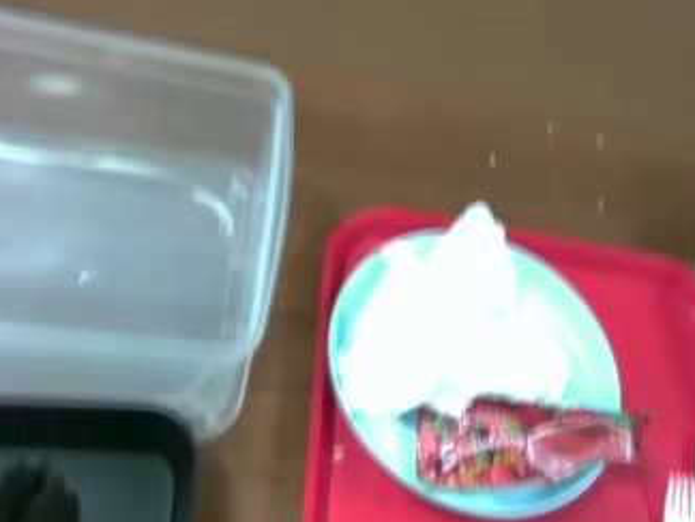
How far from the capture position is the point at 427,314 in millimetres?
443

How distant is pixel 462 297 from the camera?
0.451m

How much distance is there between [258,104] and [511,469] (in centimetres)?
25.1

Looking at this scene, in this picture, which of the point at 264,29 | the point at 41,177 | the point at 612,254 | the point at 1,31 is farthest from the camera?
the point at 264,29

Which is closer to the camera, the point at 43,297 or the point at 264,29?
the point at 43,297

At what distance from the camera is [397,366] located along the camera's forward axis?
1.358 ft

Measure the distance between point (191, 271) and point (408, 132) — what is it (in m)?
0.211

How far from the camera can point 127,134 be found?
436 mm

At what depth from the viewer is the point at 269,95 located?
39.8 cm

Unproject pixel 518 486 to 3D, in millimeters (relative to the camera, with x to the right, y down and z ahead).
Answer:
(96, 126, 383)

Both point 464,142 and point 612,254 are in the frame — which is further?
point 464,142

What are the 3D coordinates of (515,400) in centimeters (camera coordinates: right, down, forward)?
(9.8, 8.1, 39.7)

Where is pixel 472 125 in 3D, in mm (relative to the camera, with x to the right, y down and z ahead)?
(104, -111, 564)

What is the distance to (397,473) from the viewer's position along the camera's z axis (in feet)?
1.214

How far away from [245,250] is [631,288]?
27.9 cm

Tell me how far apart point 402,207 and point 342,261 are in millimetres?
73

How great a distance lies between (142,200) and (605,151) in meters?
0.379

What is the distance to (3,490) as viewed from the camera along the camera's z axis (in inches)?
3.34

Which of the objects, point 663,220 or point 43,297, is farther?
point 663,220

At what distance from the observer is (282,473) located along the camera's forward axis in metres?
0.378

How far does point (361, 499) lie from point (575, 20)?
386mm

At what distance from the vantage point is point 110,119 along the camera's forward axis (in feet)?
1.398

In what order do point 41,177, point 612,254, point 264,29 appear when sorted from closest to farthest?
1. point 41,177
2. point 612,254
3. point 264,29
